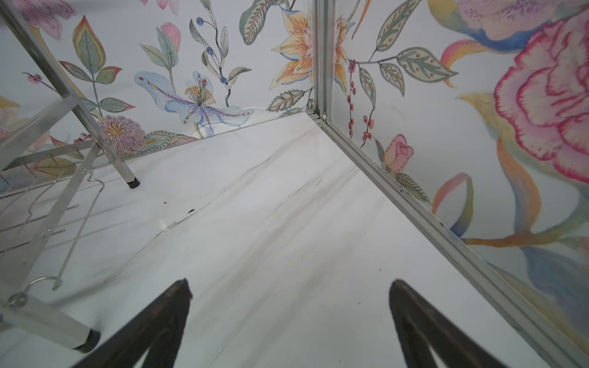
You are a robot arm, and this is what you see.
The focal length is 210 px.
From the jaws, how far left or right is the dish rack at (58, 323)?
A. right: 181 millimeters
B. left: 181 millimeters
B.

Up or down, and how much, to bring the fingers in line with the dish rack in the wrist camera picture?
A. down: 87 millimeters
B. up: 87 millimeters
A.

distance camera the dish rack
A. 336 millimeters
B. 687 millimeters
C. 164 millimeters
C.

